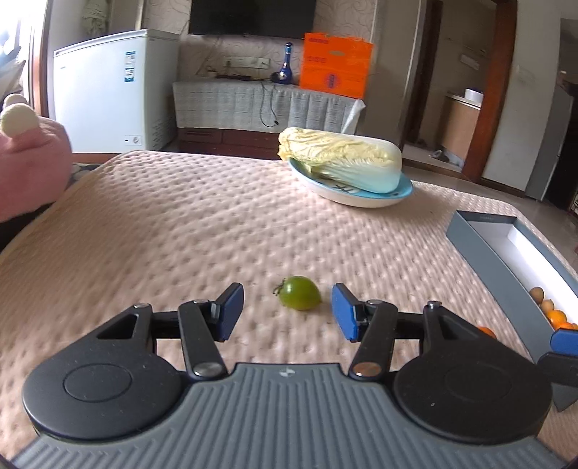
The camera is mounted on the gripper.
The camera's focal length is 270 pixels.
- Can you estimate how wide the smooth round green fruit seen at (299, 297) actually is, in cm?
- Roughly 3.3 cm.
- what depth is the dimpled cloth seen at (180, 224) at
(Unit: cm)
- Estimated at 28.6 cm.
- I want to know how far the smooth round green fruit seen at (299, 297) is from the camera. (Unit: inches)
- Roughly 8.0 in from the viewpoint.
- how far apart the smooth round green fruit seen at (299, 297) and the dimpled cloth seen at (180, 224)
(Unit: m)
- Roughly 0.164 m.
